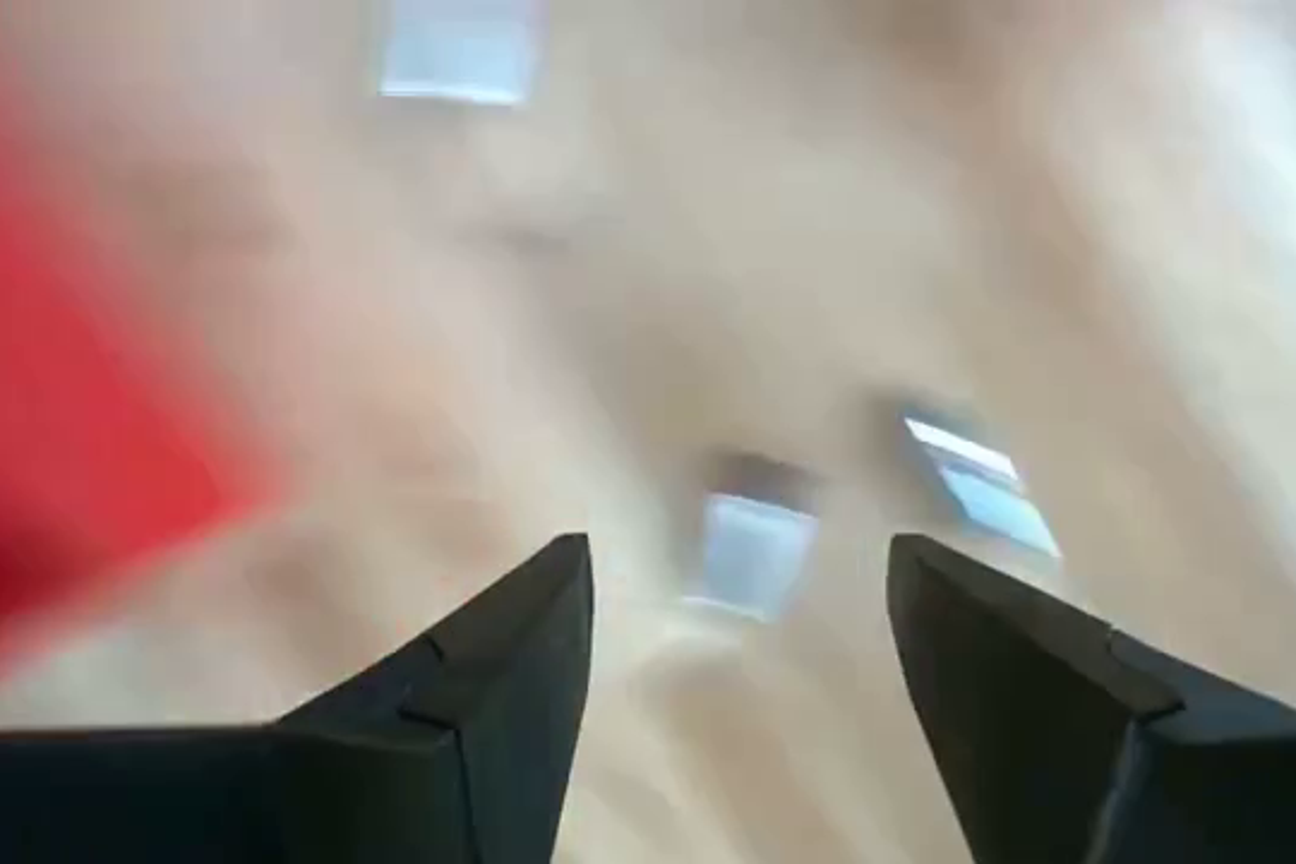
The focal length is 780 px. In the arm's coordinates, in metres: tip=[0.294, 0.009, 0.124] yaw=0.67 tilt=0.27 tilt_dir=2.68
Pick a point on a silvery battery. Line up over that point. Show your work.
Silvery battery: at (459, 58)
Going straight down, the gripper lands at: (768, 445)
Offset right in the image: about -0.093 m
Offset up in the image: about 0.116 m
Image right, in the arm's axes = (cos(yaw), sin(yaw)) = (cos(0.67), sin(0.67)) = (0.784, 0.621)
Image up, in the arm's axes = (-sin(yaw), cos(yaw)) = (-0.621, 0.784)
Move = offset right * image right + offset up * image up = -0.093 * (0.784, 0.621) + 0.116 * (-0.621, 0.784) = (-0.145, 0.033) m
Goal = tip + move = (0.294, 0.009) + (-0.145, 0.033) = (0.149, 0.042) m
Distance to move = sqrt((-0.145)^2 + 0.033^2) = 0.149 m
Already lined up (within 0.02 m)? 0.149 >= 0.02, so no
